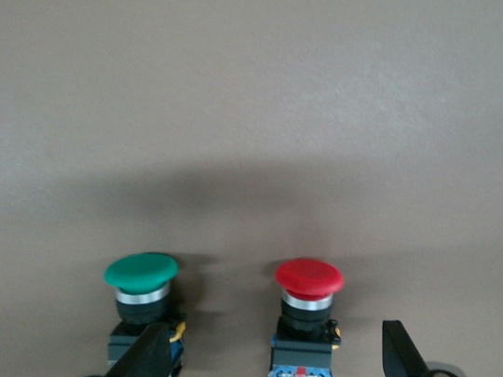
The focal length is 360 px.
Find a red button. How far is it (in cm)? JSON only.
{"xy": [309, 279], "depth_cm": 20.2}
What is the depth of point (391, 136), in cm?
21.3
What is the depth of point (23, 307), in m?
0.226
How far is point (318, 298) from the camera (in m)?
0.201
